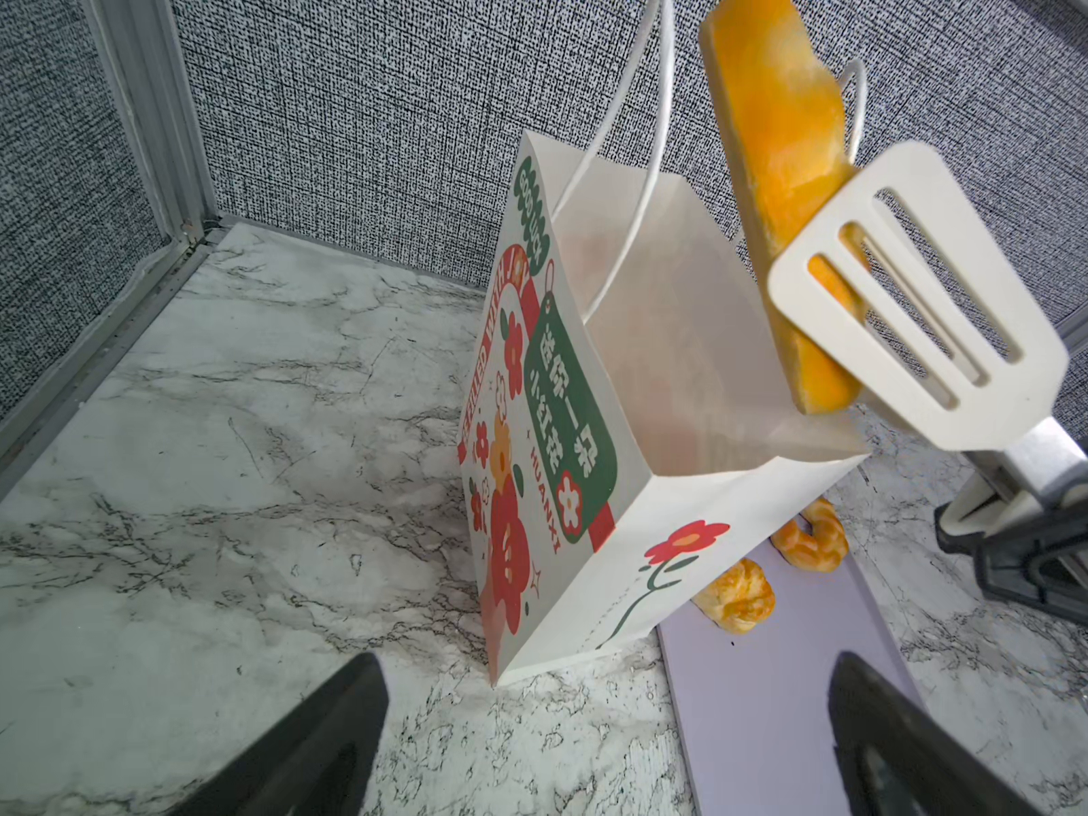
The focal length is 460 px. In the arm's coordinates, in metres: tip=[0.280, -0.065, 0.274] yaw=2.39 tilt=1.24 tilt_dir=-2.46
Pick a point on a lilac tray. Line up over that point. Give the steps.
Lilac tray: pixel (749, 684)
Where the gripper would land: (439, 795)
Error right in the image ~ 0.240 m
Error up in the image ~ 0.076 m
Image right, in the arm's axes = (cos(yaw), sin(yaw)) = (cos(2.39), sin(2.39)) = (-0.731, 0.683)
Image up, in the arm's axes = (-sin(yaw), cos(yaw)) = (-0.683, -0.731)
Move = error right * image right + error up * image up = 0.240 * (-0.731, 0.683) + 0.076 * (-0.683, -0.731) = (-0.227, 0.108) m
New position = tip + move = (0.280, -0.065) + (-0.227, 0.108) = (0.053, 0.043) m
Distance to move = sqrt((-0.227)**2 + 0.108**2) = 0.251 m
Lined up before the move (within 0.02 m)? 0.251 >= 0.02, so no
